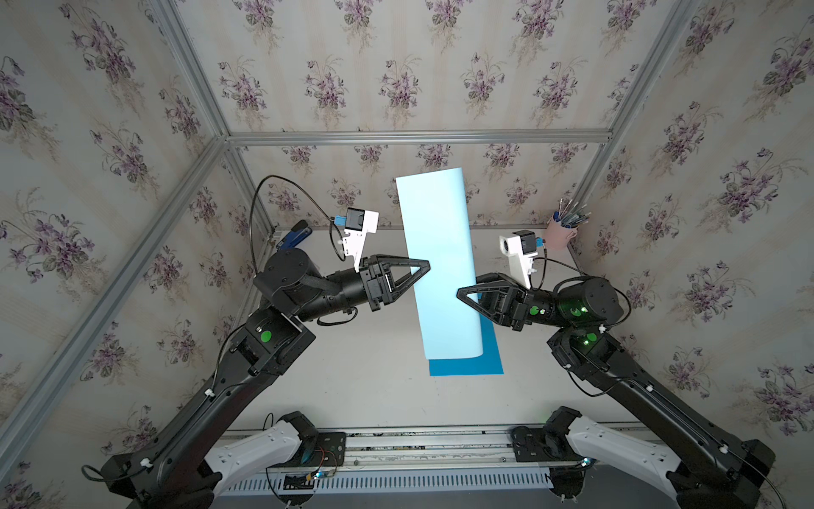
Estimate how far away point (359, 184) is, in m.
1.122
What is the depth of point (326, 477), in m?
0.706
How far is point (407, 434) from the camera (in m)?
0.780
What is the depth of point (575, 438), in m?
0.621
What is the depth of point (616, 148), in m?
0.984
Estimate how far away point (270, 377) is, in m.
0.415
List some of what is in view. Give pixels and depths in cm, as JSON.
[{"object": "aluminium mounting rail", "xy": [489, 449], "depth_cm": 76.2}, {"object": "pens in cup", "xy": [570, 216], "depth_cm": 113.1}, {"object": "blue black stapler", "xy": [298, 233], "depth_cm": 116.3}]
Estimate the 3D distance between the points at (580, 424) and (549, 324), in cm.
30.3
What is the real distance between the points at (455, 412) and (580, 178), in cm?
89.4
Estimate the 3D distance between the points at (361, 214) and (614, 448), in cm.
61.7
